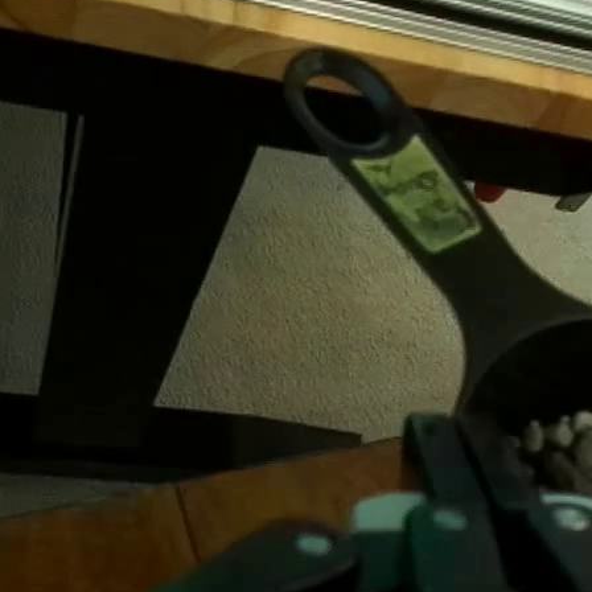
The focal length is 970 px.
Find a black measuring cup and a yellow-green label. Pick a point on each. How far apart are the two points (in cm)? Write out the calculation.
Black measuring cup: at (560, 357), depth ≈ 18.2 cm
Yellow-green label: at (407, 179), depth ≈ 18.6 cm
Gap across the image ≈ 4.4 cm
Depth gap = 18.6 - 18.2 = 0.4 cm
Straight-line distance = sqrt(gap across the image^2 + depth gap^2) = sqrt(4.4^2 + 0.4^2) = 4.4 cm
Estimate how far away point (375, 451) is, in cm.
33.0
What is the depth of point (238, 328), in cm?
121.4
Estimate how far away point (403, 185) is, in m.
0.19
